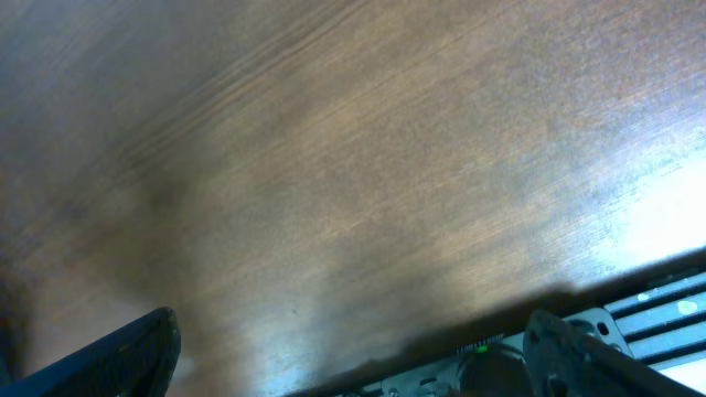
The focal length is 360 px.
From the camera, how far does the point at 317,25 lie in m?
0.351

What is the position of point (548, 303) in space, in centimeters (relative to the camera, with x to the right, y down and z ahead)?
(17.2, 9.2, 30.7)

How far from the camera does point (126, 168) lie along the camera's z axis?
44.3 centimetres

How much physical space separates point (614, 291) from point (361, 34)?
0.314m

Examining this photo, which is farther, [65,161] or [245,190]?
[65,161]

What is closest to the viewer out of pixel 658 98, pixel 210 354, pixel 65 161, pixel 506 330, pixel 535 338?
pixel 535 338

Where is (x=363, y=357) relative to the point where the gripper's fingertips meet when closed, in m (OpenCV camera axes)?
(0.014, 0.129, 0.269)

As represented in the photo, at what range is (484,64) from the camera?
30.8 cm

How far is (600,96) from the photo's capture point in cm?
28.3

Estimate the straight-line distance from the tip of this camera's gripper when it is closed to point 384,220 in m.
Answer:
0.254

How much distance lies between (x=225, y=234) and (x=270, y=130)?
0.129 meters

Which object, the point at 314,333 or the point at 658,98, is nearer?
the point at 658,98

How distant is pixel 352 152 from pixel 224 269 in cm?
20.2

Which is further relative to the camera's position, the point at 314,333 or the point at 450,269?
the point at 314,333

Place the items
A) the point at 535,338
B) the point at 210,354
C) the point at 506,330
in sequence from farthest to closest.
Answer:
the point at 210,354, the point at 506,330, the point at 535,338

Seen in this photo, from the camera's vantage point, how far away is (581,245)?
0.295m

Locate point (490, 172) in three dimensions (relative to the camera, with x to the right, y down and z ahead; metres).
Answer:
(0.123, -0.022, 0.313)

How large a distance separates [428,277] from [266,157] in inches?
8.10

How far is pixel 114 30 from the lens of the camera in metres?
0.433

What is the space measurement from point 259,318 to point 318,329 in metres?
0.071

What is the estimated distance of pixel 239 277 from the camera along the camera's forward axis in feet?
1.323

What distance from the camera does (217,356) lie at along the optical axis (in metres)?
0.422

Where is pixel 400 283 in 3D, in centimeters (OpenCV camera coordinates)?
(4.9, 8.4, 34.6)

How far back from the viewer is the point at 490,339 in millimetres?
317

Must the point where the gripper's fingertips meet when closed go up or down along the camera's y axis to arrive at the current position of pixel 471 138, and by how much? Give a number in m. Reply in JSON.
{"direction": "up", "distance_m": 0.087}

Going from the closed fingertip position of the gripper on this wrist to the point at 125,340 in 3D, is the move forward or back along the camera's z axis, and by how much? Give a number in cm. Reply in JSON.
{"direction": "back", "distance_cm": 2.1}

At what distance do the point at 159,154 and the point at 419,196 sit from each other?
1.019 feet
